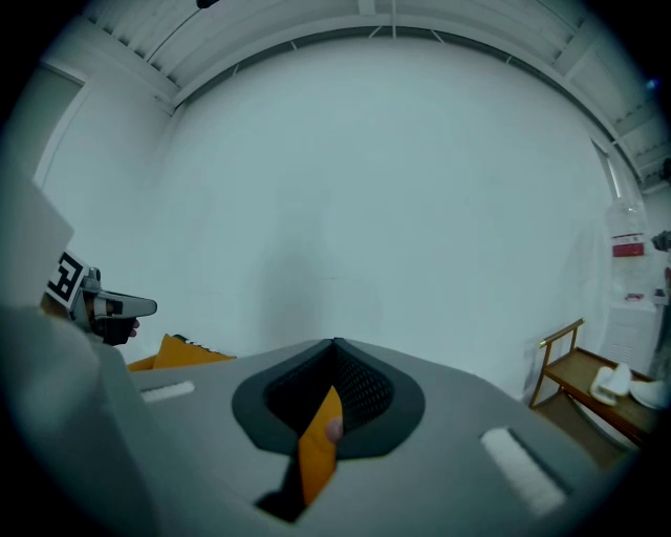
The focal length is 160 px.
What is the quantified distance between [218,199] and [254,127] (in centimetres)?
41.1

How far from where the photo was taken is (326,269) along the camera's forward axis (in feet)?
1.672

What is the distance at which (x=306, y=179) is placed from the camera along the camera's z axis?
0.534 metres

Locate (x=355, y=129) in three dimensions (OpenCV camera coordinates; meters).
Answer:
(0.074, -0.514, 0.504)

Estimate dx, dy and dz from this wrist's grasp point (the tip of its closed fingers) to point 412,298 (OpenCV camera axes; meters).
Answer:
(0.240, 0.056, 0.349)

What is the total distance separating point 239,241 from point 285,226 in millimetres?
221

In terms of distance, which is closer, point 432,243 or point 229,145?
point 432,243

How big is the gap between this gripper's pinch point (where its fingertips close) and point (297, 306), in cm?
44.7

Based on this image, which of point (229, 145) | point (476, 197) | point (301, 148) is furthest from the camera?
point (229, 145)

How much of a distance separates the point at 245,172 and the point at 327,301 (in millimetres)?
652

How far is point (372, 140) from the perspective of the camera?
19.32 inches

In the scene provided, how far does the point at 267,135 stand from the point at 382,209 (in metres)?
0.627

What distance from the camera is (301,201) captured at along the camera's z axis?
53.5cm

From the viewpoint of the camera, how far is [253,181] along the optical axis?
0.583 m

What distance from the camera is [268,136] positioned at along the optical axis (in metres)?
0.579

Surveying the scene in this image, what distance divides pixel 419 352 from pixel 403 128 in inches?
31.61

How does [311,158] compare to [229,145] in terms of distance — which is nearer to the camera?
[311,158]

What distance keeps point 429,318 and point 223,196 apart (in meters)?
0.960

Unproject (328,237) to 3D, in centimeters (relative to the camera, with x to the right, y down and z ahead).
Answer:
(-2.6, -8.3, 51.2)

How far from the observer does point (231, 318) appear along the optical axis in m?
0.580

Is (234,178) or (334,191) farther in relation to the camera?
(234,178)

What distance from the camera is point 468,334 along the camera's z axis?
412 millimetres

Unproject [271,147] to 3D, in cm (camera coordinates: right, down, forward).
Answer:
(-28.6, -50.4, 57.4)

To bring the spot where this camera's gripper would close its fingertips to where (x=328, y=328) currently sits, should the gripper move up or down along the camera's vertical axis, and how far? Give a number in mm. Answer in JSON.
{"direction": "down", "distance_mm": 164}

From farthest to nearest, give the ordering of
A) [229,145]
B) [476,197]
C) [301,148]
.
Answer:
[229,145], [301,148], [476,197]

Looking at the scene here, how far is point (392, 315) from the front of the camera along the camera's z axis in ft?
1.525

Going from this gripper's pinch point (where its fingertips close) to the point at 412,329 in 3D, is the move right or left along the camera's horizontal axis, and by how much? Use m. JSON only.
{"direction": "right", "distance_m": 0.245}
